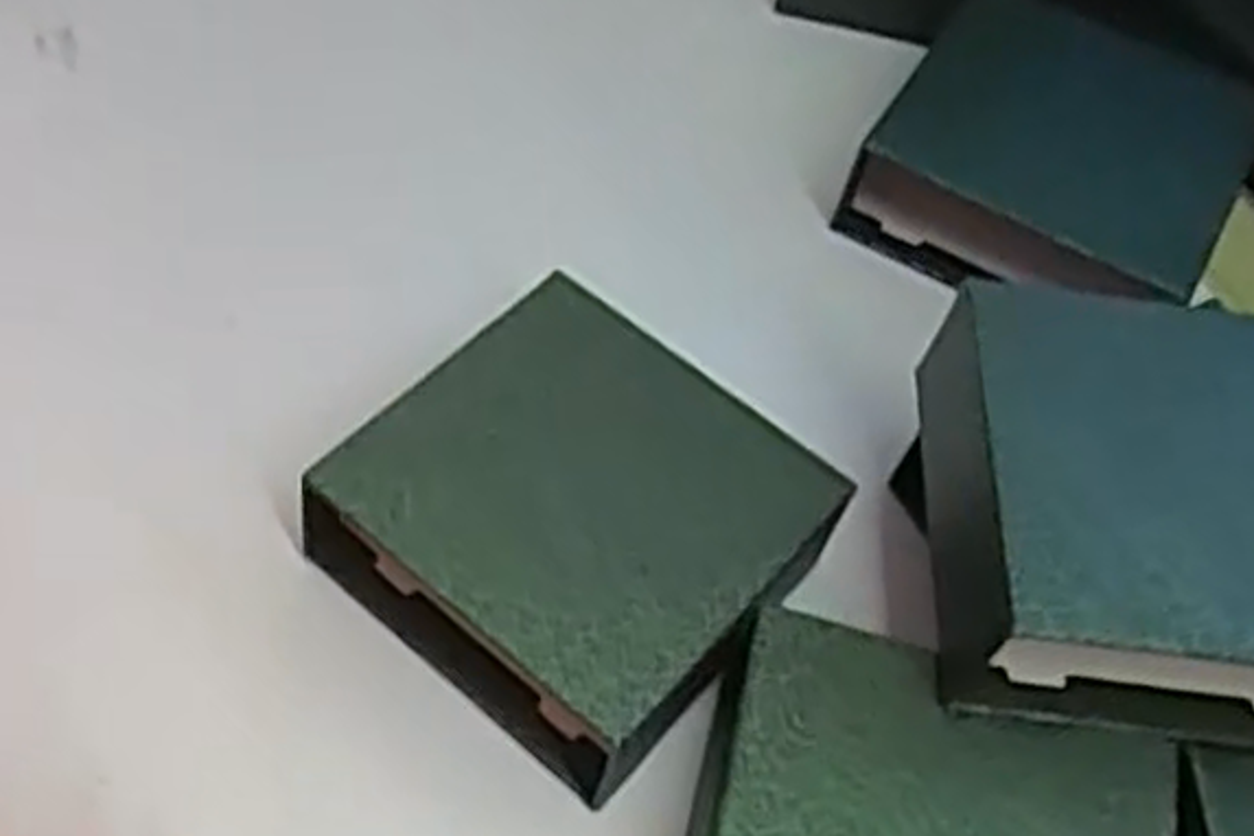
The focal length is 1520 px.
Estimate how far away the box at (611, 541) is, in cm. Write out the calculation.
Edge pixels: (396, 398), (716, 677)
Actual span ~ 10.0 cm
Apparent span = sqrt((716 - 396)**2 + (677 - 398)**2) = 425 px
Depth = focal length * actual span / apparent span = 1520 * 10.0 / 425 = 35.8 cm
